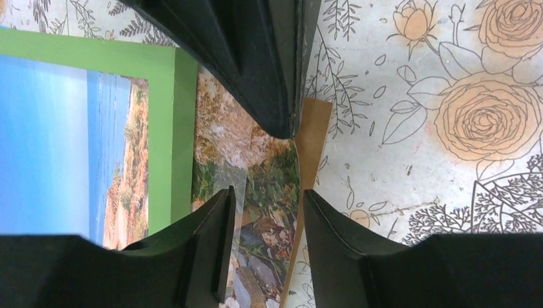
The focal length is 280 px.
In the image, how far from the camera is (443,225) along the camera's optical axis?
5.49 inches

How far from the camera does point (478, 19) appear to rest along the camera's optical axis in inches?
4.70

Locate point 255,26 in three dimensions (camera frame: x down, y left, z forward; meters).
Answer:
(-0.041, 0.005, 0.090)

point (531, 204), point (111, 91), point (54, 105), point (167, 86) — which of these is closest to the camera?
point (531, 204)

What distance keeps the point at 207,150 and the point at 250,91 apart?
8.3cm

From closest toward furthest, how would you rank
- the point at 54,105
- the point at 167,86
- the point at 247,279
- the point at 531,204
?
the point at 531,204
the point at 167,86
the point at 247,279
the point at 54,105

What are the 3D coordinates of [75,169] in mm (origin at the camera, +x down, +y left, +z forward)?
(15, 183, 257)

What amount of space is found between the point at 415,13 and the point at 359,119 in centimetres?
5.5

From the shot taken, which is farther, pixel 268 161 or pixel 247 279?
pixel 247 279

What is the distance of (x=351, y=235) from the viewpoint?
8.2cm

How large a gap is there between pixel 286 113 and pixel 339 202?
72 mm

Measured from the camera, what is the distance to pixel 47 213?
0.953 feet

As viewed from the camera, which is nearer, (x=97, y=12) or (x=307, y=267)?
(x=307, y=267)

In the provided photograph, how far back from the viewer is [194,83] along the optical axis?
173mm

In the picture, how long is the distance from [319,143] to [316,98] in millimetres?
26

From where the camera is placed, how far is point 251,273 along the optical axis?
0.192 meters

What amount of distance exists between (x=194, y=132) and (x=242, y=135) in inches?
1.42

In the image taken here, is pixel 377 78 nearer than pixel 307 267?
Yes

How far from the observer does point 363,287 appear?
0.056 metres

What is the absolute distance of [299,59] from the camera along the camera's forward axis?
0.108 metres

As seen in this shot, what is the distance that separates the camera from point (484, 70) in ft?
0.399

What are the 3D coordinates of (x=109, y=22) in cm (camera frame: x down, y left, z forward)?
(-10.0, 12.4, 21.1)

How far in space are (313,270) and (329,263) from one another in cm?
3.9
